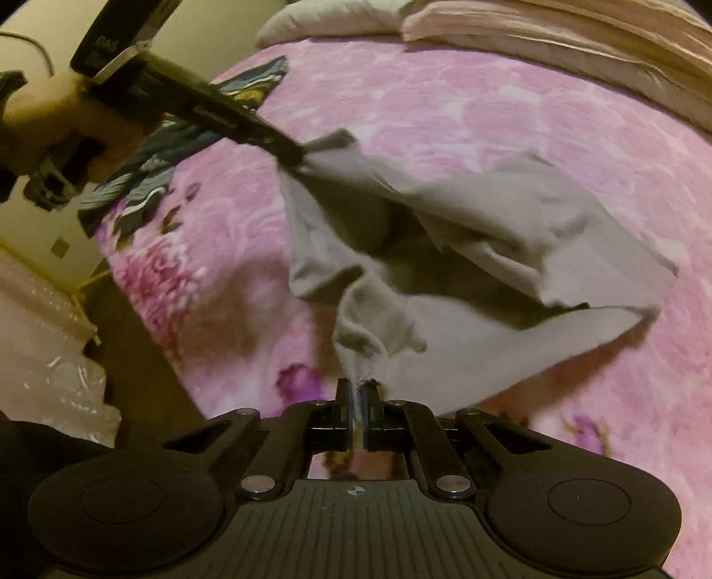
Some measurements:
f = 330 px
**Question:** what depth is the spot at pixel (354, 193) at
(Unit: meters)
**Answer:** About 0.207 meters from the camera.

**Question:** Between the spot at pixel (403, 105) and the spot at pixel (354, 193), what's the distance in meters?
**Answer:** About 0.324 meters, straight-line.

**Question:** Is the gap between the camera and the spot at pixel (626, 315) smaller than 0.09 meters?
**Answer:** No.

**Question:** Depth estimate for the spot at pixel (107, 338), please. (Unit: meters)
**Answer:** 1.330 meters, roughly.

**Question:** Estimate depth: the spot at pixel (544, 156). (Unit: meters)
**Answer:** Roughly 0.307 meters from the viewpoint.

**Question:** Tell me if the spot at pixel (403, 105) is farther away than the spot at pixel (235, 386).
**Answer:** Yes.

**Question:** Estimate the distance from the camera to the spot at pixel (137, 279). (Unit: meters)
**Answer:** It's 0.421 meters away.

